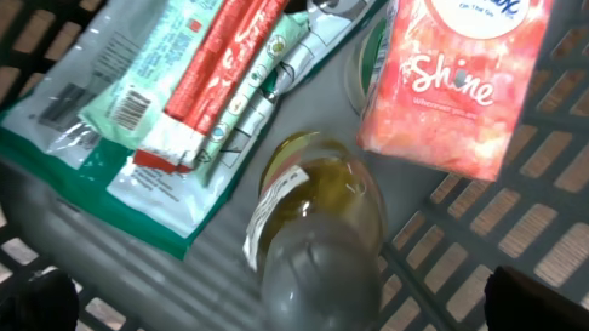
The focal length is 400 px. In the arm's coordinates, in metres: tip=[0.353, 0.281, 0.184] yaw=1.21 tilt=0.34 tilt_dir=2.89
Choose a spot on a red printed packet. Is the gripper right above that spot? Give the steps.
Red printed packet: at (468, 17)
Where the gripper would land: (279, 285)
Offset right in the picture ≈ 0.064 m
Offset up in the picture ≈ 0.077 m
Picture right, in the arm's axes = (cos(yaw), sin(yaw)) = (cos(1.21), sin(1.21)) = (0.353, 0.936)
Picture up, in the arm's axes = (-sin(yaw), cos(yaw)) = (-0.936, 0.353)
Move = offset right × picture right + offset up × picture up = 0.064 × (0.353, 0.936) + 0.077 × (-0.936, 0.353) = (-0.049, 0.087) m
New position = tip + move = (0.353, 0.281) + (-0.049, 0.087) = (0.304, 0.368) m
Length of the move = √((-0.049)² + 0.087²) = 0.100 m
Lined up (within 0.02 m)? 0.100 ≥ 0.02, so no
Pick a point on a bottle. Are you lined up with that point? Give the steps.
Bottle: at (318, 224)
Where the gripper would land: (279, 285)
Offset right in the picture ≈ 0.010 m
Offset up in the picture ≈ 0.012 m
Picture right, in the arm's axes = (cos(yaw), sin(yaw)) = (cos(1.21), sin(1.21)) = (0.353, 0.936)
Picture up, in the arm's axes = (-sin(yaw), cos(yaw)) = (-0.936, 0.353)
Move = offset right × picture right + offset up × picture up = 0.010 × (0.353, 0.936) + 0.012 × (-0.936, 0.353) = (-0.008, 0.014) m
New position = tip + move = (0.353, 0.281) + (-0.008, 0.014) = (0.345, 0.295) m
Length of the move = √((-0.008)² + 0.014²) = 0.016 m
Lined up (within 0.02 m)? 0.016 < 0.02, so yes
